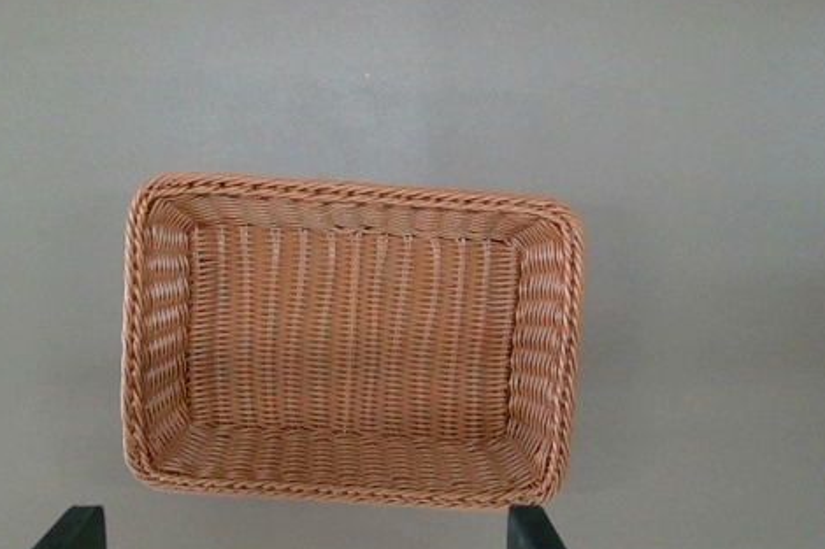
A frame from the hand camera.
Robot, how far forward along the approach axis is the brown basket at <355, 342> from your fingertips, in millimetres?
401 millimetres.

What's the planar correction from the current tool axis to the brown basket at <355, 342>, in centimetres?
1.3 centimetres to the right; 3.9 centimetres down.

